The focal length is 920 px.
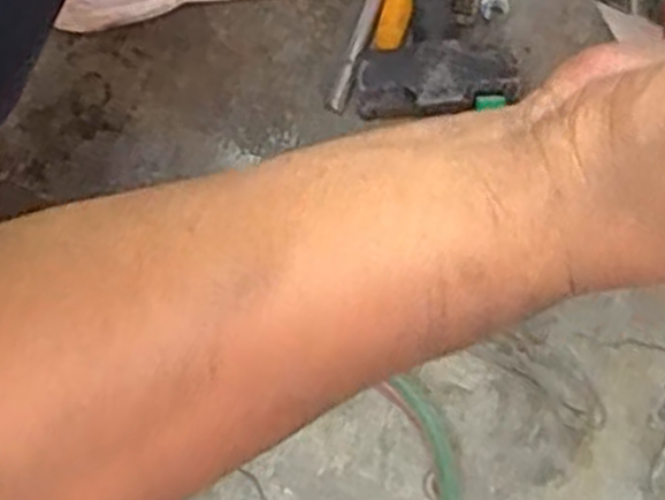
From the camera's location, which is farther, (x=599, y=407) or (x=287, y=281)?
(x=599, y=407)

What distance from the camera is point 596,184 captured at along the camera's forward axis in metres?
0.214

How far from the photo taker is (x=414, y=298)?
0.227 meters

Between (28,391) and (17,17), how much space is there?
0.183 metres

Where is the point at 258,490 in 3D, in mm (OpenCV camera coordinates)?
(-55, 181, 708)

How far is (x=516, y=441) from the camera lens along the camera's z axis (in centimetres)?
69.2

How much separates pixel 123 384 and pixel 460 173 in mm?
100

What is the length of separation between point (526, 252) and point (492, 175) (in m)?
0.021

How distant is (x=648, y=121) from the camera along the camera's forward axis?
8.05 inches

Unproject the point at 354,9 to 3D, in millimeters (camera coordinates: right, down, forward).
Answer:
(19, -197, 743)

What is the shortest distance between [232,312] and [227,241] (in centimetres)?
1.9

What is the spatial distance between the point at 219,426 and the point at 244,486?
1.607 feet

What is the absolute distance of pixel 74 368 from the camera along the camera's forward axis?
9.26 inches

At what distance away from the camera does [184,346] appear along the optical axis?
0.233 meters

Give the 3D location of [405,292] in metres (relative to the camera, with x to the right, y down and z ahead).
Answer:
(0.018, 0.010, 0.227)

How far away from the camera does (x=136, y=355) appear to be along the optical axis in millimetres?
234

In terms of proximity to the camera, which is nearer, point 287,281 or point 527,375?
point 287,281

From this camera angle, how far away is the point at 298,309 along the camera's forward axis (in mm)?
229

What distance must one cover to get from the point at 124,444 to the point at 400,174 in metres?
0.097

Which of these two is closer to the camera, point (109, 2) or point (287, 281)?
point (287, 281)

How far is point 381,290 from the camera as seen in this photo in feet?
0.746
